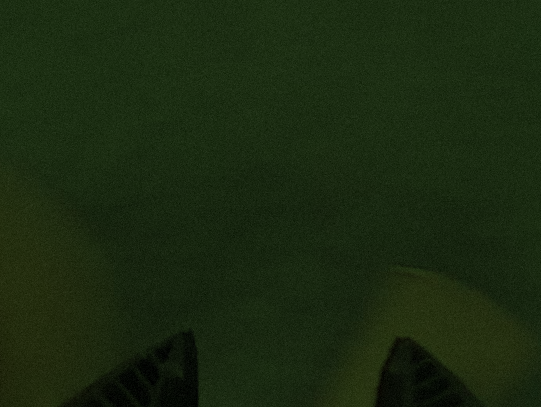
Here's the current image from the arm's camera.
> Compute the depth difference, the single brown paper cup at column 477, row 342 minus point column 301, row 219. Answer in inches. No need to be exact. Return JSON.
{"estimate_in": -4}
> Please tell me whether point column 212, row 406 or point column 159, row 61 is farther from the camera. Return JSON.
{"estimate": "point column 159, row 61"}
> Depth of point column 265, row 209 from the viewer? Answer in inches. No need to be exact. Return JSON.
{"estimate_in": 15}
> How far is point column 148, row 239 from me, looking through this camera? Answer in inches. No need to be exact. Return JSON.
{"estimate_in": 14}
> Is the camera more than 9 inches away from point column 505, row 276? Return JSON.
{"estimate": true}
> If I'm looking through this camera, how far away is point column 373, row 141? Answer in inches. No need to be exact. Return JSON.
{"estimate_in": 15}
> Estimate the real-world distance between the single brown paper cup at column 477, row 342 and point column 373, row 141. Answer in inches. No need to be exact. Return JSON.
{"estimate_in": 6}
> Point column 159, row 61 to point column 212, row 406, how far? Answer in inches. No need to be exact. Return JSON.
{"estimate_in": 8}
